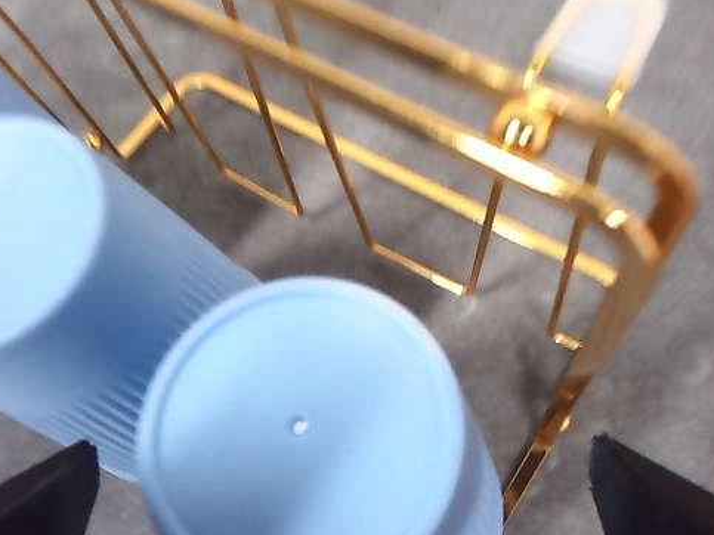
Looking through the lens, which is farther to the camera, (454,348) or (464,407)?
(454,348)

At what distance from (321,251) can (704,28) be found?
188 mm

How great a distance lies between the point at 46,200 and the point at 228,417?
0.206 ft

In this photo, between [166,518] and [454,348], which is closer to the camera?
[166,518]

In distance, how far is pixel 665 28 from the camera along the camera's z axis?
0.30 meters

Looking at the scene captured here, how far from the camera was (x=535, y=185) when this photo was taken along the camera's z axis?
9.4 centimetres

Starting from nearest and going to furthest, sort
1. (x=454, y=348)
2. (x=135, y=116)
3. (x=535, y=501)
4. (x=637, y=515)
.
1. (x=637, y=515)
2. (x=535, y=501)
3. (x=454, y=348)
4. (x=135, y=116)

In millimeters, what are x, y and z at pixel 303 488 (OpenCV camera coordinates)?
(-9, 36, 107)

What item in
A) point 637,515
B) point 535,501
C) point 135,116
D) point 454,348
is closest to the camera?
point 637,515

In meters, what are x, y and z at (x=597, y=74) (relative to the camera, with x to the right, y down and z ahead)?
(0.043, -0.035, 0.123)

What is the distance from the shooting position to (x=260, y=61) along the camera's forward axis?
112 mm

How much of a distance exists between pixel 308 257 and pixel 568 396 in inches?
5.27

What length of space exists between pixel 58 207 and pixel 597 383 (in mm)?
193

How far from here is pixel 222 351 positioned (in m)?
0.12

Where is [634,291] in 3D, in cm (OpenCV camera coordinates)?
(4.4, 0.4, 10.7)

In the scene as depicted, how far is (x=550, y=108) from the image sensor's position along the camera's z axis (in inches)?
3.79

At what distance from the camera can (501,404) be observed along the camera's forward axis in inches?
9.75

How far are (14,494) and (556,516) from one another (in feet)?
0.61

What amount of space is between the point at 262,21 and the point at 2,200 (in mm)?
229

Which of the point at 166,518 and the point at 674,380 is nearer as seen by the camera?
the point at 166,518

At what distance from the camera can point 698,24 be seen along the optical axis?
29.4cm

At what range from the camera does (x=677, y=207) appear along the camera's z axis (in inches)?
3.88

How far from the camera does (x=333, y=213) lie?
29.2 centimetres
